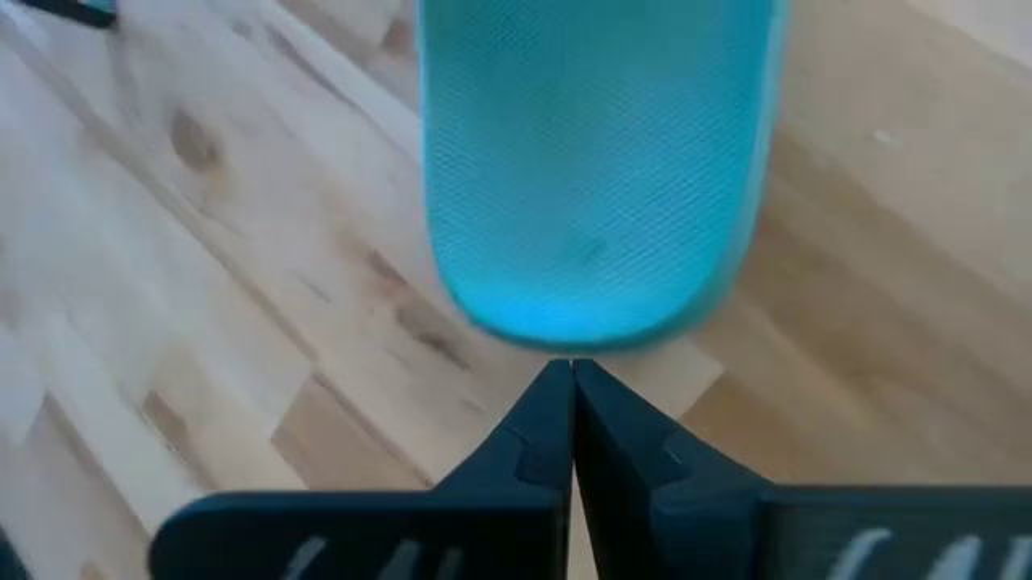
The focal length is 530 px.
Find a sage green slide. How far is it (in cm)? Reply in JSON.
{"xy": [600, 99], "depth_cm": 13.0}
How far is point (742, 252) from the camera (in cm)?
12.5
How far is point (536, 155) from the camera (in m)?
0.14
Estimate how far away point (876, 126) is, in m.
0.12
